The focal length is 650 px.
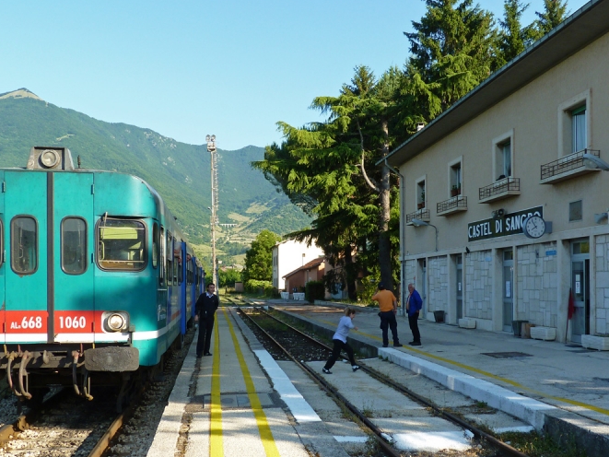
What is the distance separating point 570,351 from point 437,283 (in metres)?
10.4

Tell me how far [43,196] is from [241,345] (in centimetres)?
1063

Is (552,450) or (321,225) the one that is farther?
(321,225)

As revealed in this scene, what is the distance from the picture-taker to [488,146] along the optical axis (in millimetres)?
19599

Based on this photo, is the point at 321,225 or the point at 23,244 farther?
the point at 321,225

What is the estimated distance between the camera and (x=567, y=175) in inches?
574

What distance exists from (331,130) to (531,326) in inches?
709

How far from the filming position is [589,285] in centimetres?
1437

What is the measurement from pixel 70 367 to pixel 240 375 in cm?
437

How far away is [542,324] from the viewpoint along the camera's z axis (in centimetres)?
1611

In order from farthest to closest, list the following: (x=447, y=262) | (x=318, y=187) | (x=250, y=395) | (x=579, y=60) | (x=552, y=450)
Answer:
(x=318, y=187) → (x=447, y=262) → (x=579, y=60) → (x=250, y=395) → (x=552, y=450)

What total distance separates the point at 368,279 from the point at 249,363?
26165mm

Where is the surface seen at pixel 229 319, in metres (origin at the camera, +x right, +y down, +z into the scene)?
(-3.50, 4.26, 30.14)

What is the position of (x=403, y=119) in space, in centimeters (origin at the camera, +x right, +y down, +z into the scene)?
(467, -517, 3079)

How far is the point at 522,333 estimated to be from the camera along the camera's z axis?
16.5 m

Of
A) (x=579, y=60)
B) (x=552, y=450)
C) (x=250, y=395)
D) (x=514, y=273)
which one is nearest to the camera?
(x=552, y=450)

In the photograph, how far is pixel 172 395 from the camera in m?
9.24

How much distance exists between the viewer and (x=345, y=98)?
32179 mm

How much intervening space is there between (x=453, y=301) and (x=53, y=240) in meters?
16.9

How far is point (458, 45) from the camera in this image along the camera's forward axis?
36.2m

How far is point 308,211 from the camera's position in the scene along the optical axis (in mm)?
39635

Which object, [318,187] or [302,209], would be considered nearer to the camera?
[318,187]

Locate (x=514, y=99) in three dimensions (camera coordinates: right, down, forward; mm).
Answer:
(5806, -3551, 18046)
